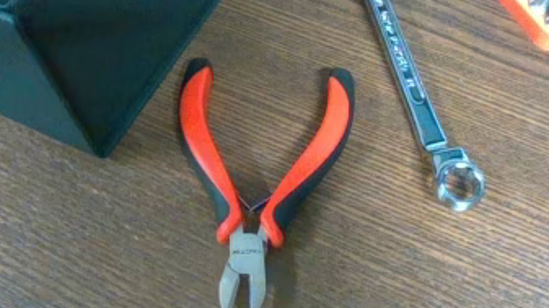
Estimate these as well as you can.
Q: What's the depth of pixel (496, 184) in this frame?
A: roughly 8.3 inches
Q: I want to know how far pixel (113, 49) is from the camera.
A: roughly 7.7 inches
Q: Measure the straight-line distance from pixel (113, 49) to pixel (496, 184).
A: roughly 6.2 inches
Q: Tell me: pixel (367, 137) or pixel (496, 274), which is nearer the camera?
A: pixel (496, 274)
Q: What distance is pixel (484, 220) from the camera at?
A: roughly 8.0 inches
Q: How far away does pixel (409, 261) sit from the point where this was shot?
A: roughly 7.7 inches
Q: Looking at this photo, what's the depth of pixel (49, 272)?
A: roughly 7.7 inches
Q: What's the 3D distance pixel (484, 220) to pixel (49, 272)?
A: roughly 6.4 inches
